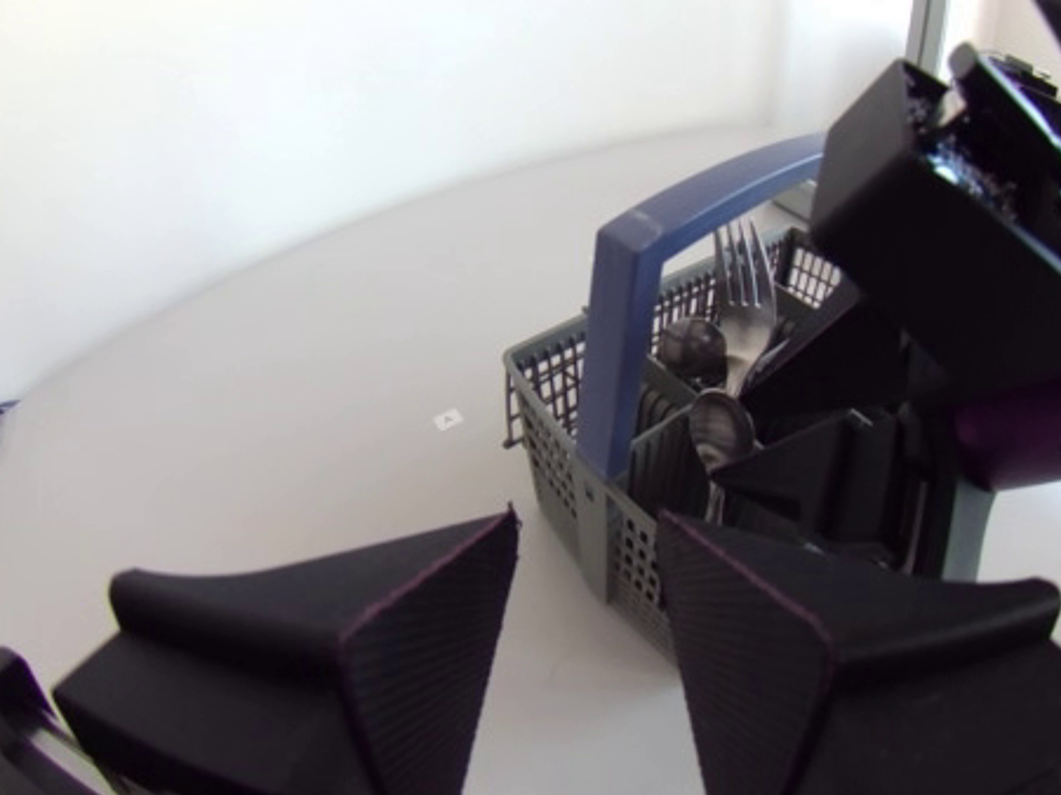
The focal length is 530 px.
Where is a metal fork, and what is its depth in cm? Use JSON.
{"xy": [744, 295], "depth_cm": 20.9}
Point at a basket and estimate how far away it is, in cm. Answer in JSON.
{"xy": [619, 473], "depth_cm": 18.3}
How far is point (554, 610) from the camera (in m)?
0.266
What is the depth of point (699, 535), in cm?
8.7
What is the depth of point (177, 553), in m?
0.278
